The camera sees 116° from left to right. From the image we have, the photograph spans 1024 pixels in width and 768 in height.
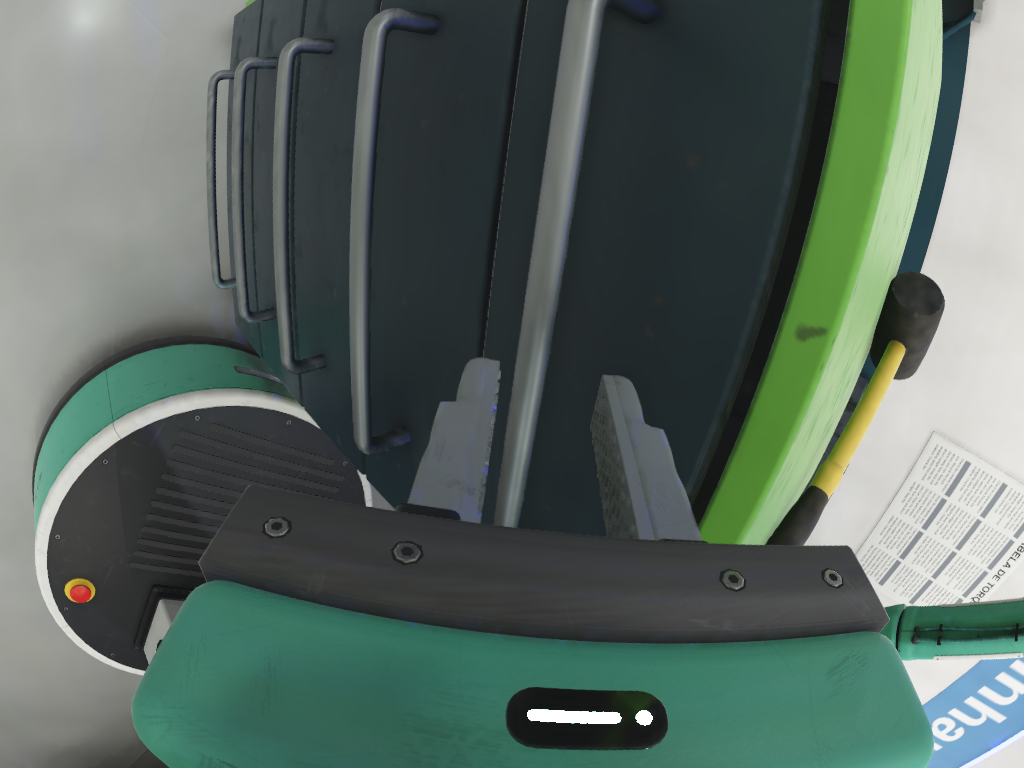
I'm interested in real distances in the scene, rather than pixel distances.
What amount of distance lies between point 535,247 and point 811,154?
439mm

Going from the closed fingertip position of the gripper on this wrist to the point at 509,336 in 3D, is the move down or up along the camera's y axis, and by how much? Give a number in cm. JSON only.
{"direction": "up", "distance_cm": 2.6}

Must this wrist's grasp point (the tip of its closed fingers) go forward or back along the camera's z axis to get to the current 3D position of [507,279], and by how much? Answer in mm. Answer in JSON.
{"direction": "forward", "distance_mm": 69}

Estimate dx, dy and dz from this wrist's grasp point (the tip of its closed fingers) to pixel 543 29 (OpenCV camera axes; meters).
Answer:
(0.002, -0.152, 0.012)

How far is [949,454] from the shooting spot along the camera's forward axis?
1.062 meters

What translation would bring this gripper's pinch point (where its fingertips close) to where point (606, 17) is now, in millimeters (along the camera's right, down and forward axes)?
(25, -143, -9)

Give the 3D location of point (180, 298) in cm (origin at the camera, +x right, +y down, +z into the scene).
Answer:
(-53.7, -13.9, 69.3)

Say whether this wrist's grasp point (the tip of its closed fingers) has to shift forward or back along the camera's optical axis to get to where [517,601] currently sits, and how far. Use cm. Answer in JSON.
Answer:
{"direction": "back", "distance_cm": 10.0}

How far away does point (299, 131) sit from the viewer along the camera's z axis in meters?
0.361

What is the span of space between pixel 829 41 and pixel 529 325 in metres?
0.336

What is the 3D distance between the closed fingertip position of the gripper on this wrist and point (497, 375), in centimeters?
2.2

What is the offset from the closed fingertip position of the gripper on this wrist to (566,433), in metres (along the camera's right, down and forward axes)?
(0.014, 0.020, 0.068)

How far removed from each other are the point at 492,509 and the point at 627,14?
25.8cm

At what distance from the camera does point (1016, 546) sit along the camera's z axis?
0.922m

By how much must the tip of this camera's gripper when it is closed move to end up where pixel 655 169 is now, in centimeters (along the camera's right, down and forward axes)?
(4.0, -7.9, 0.0)

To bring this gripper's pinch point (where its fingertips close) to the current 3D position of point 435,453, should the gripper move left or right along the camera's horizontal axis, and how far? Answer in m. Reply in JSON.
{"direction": "left", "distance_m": 0.029}

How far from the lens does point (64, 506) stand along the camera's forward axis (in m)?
0.433

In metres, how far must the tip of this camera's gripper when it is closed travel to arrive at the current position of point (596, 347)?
0.052

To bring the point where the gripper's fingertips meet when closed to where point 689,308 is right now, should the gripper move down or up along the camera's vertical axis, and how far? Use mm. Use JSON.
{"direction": "up", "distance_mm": 30}

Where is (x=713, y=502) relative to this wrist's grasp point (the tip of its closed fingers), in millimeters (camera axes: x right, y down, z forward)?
(66, 43, 17)
